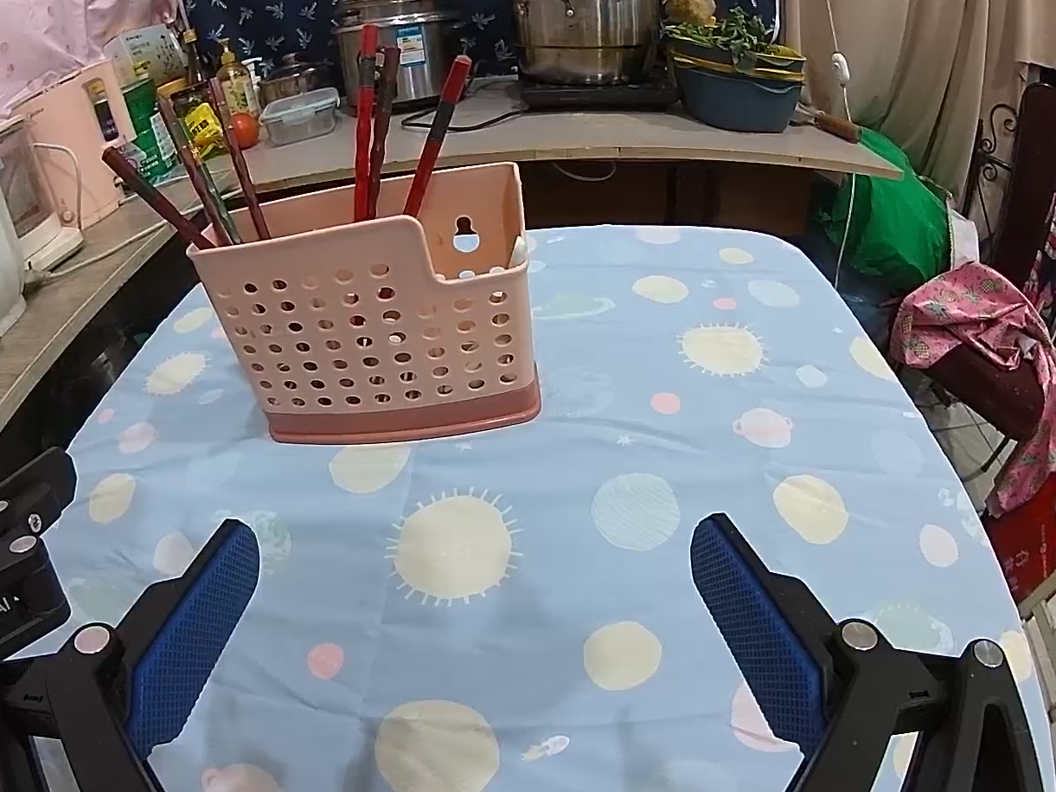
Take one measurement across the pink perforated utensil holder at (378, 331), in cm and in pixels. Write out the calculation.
Real size ≈ 16.0 cm
Opposite edges: (348, 184), (390, 440)
Size in the image = √((390 − 348)² + (440 − 184)²) = 259 px
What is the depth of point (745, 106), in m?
0.685
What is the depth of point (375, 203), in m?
0.301
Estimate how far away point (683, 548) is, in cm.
24.8
